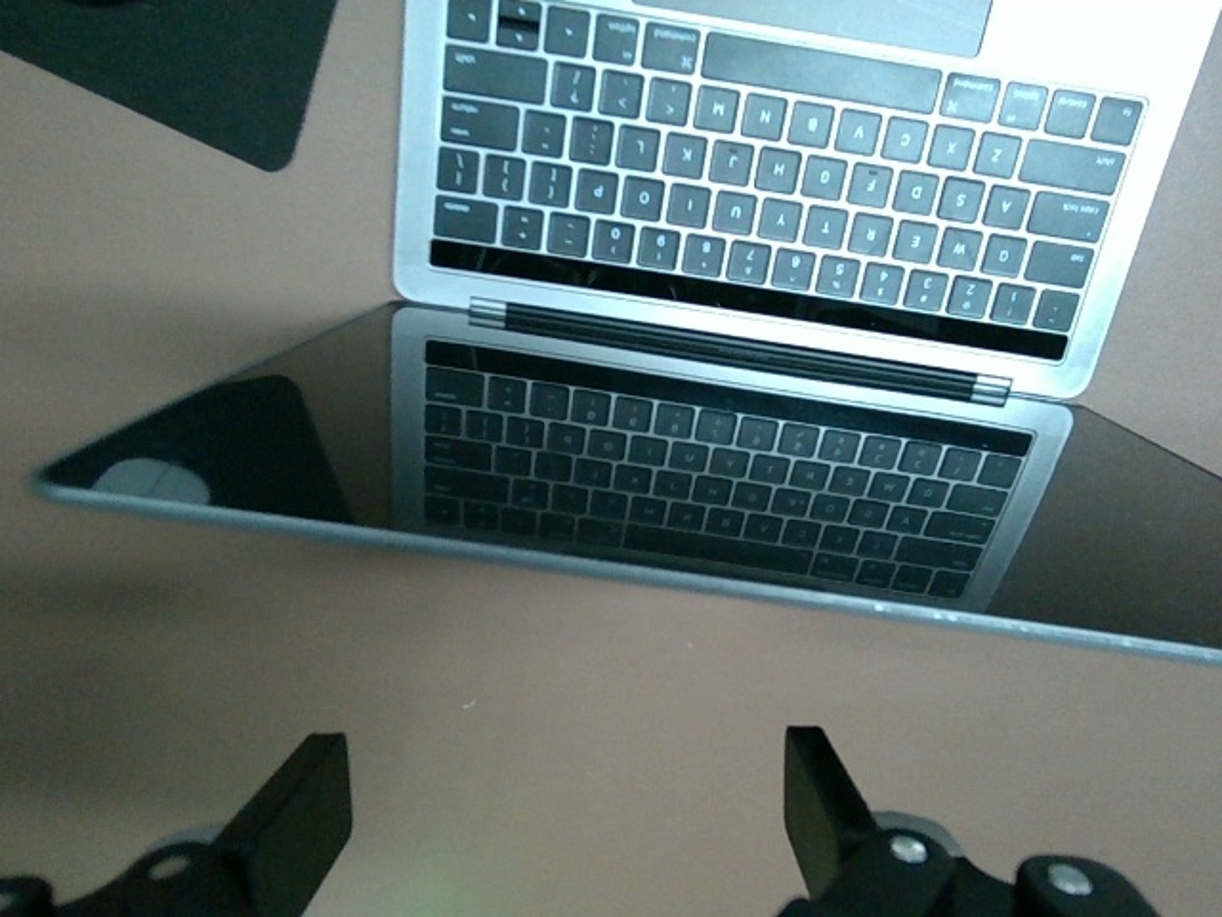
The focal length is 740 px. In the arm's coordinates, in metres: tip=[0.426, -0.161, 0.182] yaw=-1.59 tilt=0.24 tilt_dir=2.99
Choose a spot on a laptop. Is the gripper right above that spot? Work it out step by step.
Laptop: at (764, 172)
Spot straight below the gripper: (606, 473)
Error right in the image ~ 0.066 m
Error up in the image ~ 0.126 m
Image right, in the arm's axes = (cos(yaw), sin(yaw)) = (cos(-1.59), sin(-1.59)) = (-0.019, -1.000)
Image up, in the arm's axes = (-sin(yaw), cos(yaw)) = (1.000, -0.019)
Move = error right * image right + error up * image up = 0.066 * (-0.019, -1.000) + 0.126 * (1.000, -0.019) = (0.125, -0.068) m
Target = tip + move = (0.426, -0.161) + (0.125, -0.068) = (0.551, -0.229) m
Distance to move = sqrt(0.125**2 + (-0.068)**2) = 0.142 m
Lined up (within 0.02 m)? 0.142 >= 0.02, so no
